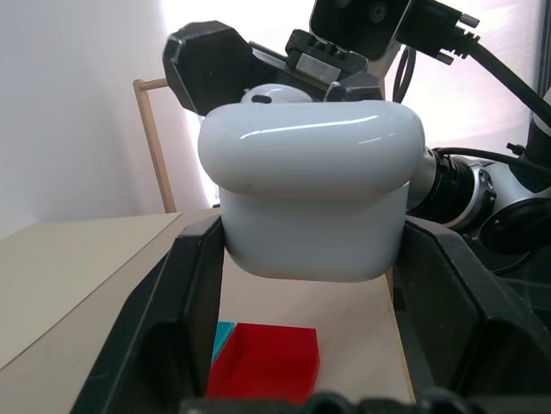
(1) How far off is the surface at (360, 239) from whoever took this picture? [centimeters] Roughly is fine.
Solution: The range from the camera to the surface at (360, 239) is 9 centimeters.
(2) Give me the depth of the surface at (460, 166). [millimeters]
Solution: Looking through the camera, the surface at (460, 166) is about 267 millimeters away.
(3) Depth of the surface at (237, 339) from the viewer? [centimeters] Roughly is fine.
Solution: From where the picture was taken, the surface at (237, 339) is about 30 centimeters away.
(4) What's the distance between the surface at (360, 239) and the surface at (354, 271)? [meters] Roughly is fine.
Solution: The distance separating the surface at (360, 239) and the surface at (354, 271) is roughly 0.01 meters.
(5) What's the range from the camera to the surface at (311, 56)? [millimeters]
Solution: Measured from the camera, the surface at (311, 56) is 144 millimeters away.
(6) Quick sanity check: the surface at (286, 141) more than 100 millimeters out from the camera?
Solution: no
